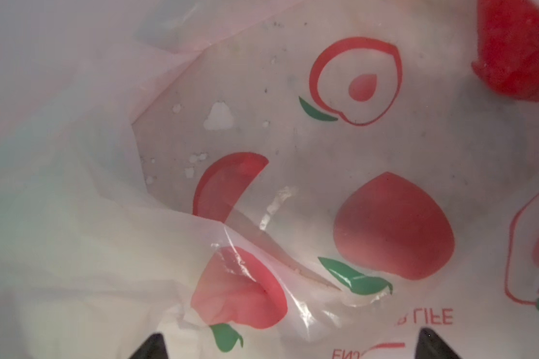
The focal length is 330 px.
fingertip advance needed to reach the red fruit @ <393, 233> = 7.4cm
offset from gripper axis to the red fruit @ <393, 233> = right: 5.8cm; down: 2.2cm
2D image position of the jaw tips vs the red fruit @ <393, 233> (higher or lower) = lower
